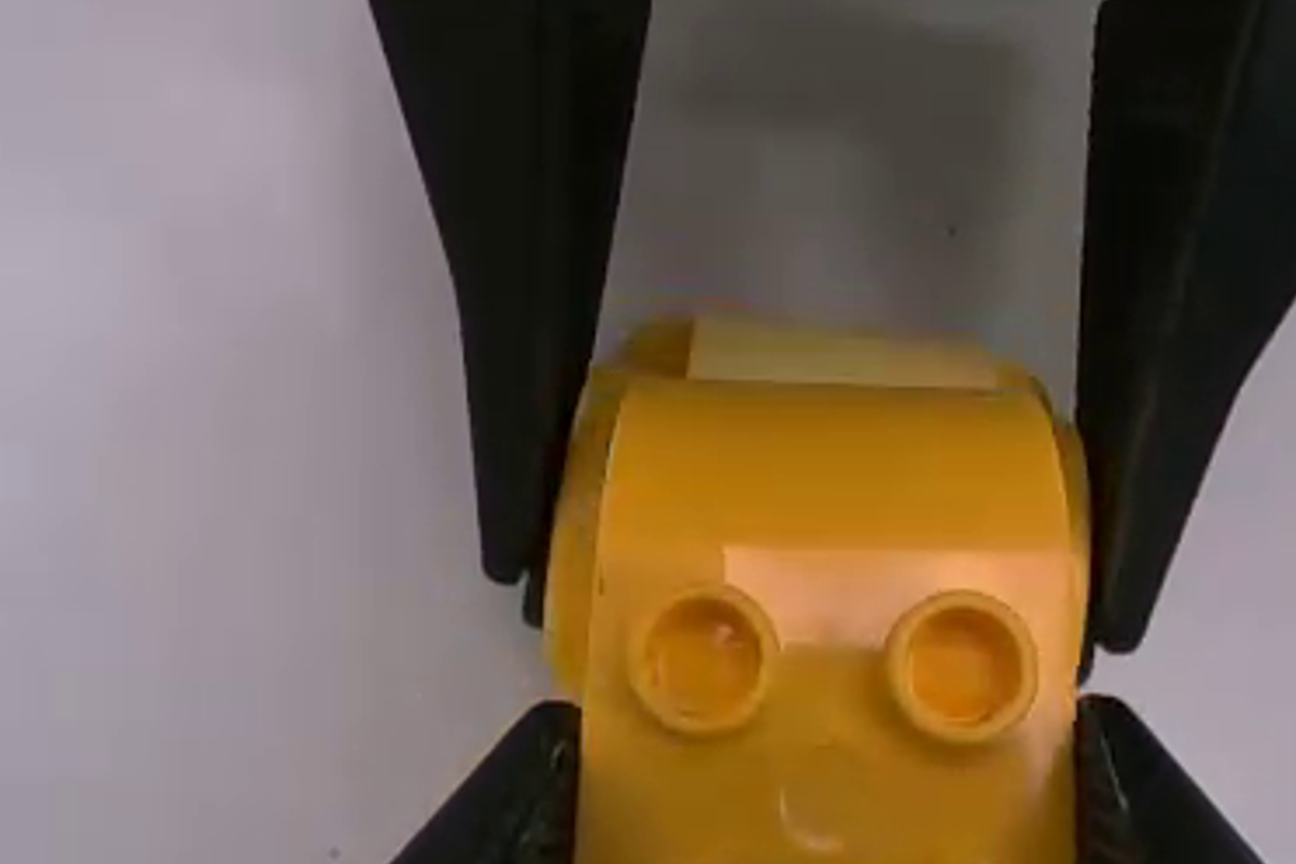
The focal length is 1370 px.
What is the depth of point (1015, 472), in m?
0.100
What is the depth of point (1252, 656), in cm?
16.8
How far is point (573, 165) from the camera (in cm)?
12.6
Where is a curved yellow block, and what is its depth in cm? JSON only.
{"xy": [841, 803], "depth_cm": 8.8}
